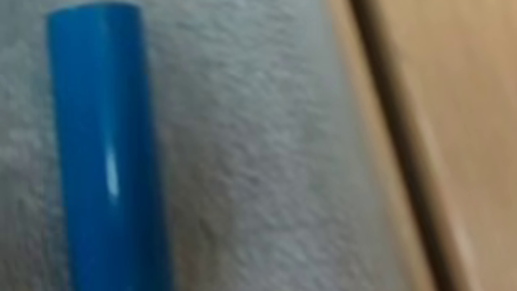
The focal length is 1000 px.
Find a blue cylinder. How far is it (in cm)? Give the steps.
Location: (106, 134)
Opposite edges: (63, 195), (160, 183)
Size in pixels = √((160 - 63)² + (195 - 183)²) = 98 px
Actual size ≈ 1.7 cm
Depth = focal length · actual size / size in pixels = 1000 · 1.7 / 98 = 17.3 cm
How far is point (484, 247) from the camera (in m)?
0.187
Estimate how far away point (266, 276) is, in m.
0.184
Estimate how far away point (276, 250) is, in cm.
18.5
